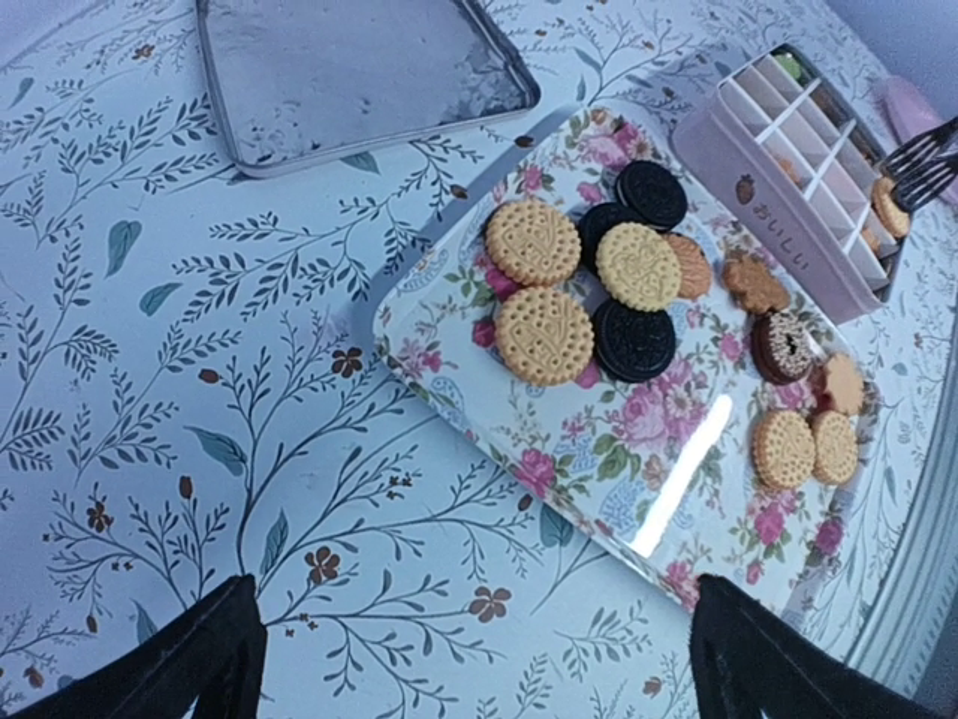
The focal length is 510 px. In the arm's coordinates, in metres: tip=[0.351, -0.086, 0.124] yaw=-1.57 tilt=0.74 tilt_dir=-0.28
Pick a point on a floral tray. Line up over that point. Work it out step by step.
Floral tray: at (644, 465)
Going straight down, the gripper lands at: (409, 545)
Gap right in the picture ≈ 0.116 m
Gap up in the picture ≈ 0.034 m
Picture right, in the arm's axes = (cos(yaw), sin(yaw)) = (cos(-1.57), sin(-1.57)) = (0.001, -1.000)
Picture up, in the arm's axes = (-sin(yaw), cos(yaw)) = (1.000, 0.001)
Move = gap right * picture right + gap up * picture up = 0.116 * (0.001, -1.000) + 0.034 * (1.000, 0.001) = (0.034, -0.116) m
Target = tip + move = (0.351, -0.086) + (0.034, -0.116) = (0.385, -0.202) m
Distance to move = sqrt(0.034^2 + (-0.116)^2) = 0.121 m
Lined up before moving (within 0.02 m)? 0.121 >= 0.02, so no
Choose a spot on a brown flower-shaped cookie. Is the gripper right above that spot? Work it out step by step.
Brown flower-shaped cookie: at (759, 292)
Going straight down, the gripper lands at: (409, 545)
Gap right in the picture ≈ 0.205 m
Gap up in the picture ≈ 0.133 m
Picture right, in the arm's axes = (cos(yaw), sin(yaw)) = (cos(-1.57), sin(-1.57)) = (0.001, -1.000)
Picture up, in the arm's axes = (-sin(yaw), cos(yaw)) = (1.000, 0.001)
Move = gap right * picture right + gap up * picture up = 0.205 * (0.001, -1.000) + 0.133 * (1.000, 0.001) = (0.133, -0.205) m
Target = tip + move = (0.351, -0.086) + (0.133, -0.205) = (0.484, -0.291) m
Distance to move = sqrt(0.133^2 + (-0.205)^2) = 0.244 m
Lined up (within 0.02 m)? 0.244 >= 0.02, so no
